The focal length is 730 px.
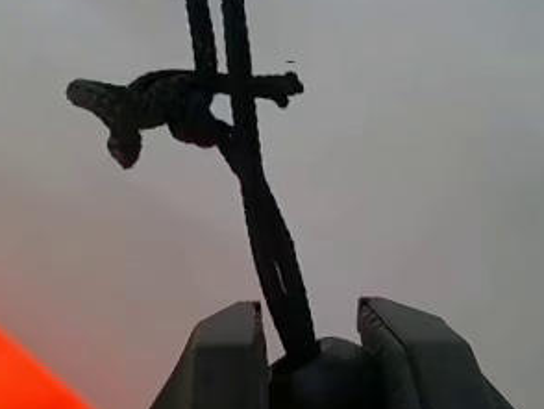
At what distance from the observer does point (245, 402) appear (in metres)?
0.07

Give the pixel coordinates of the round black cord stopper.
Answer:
(317, 406)

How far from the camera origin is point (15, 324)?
0.437 ft

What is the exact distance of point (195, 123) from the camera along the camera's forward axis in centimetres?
9.2

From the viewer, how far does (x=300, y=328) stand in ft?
0.31

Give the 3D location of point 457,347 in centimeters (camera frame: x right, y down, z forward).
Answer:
(2.1, 1.6, 8.2)

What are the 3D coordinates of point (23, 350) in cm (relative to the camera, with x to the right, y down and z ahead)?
(-4.6, 2.7, 13.1)

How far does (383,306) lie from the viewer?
99mm

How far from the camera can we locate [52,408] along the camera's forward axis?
127mm

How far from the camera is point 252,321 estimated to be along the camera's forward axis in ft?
0.29

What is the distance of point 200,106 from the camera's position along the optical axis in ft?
0.30
